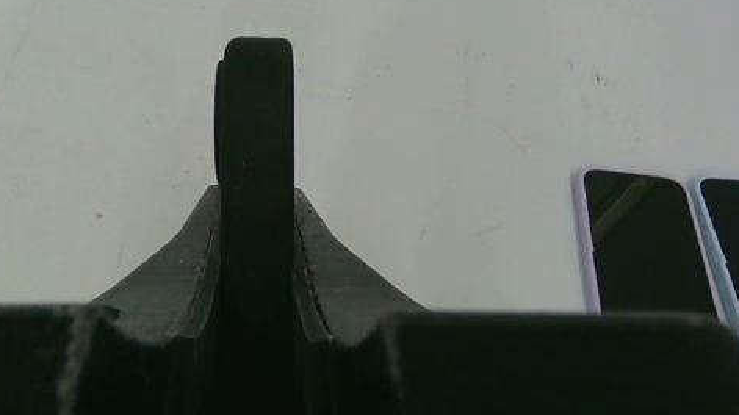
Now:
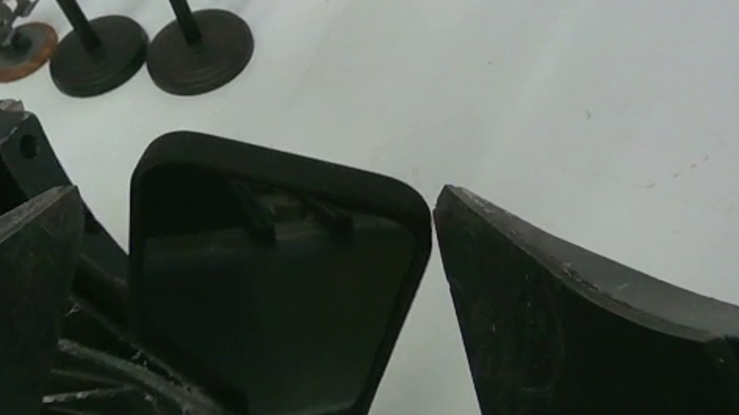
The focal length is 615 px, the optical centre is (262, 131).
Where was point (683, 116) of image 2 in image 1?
[367, 37]
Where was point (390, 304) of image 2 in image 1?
moved
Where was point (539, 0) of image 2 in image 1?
out of view
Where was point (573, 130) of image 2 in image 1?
hidden
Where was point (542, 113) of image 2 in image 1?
hidden
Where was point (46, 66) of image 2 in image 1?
out of view
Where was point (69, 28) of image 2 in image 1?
out of view
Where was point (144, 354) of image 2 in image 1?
moved
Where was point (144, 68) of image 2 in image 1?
out of view
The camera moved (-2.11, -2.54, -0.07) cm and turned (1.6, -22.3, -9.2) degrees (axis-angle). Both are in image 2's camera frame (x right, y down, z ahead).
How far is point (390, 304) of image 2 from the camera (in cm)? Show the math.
In image 1: it moved, so can't triangulate
Estimated depth ≈ 15.8 cm
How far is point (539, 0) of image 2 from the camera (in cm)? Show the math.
In image 1: out of view, so can't triangulate
Estimated depth ≈ 56.8 cm
